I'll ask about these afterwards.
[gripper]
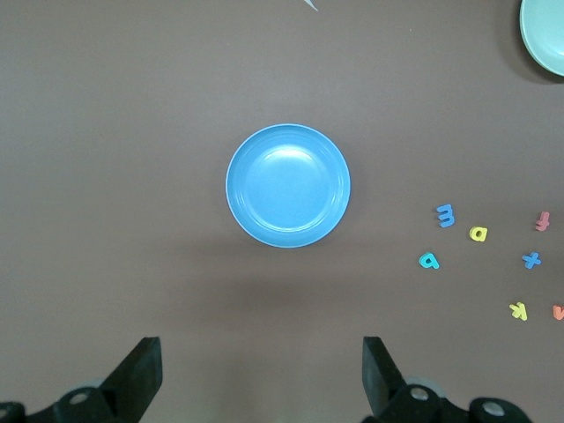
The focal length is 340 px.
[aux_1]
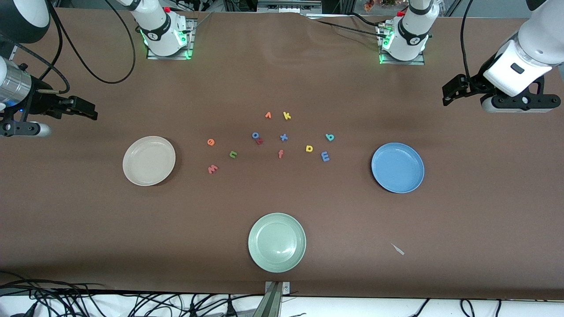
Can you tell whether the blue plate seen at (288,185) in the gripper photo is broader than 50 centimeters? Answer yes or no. no
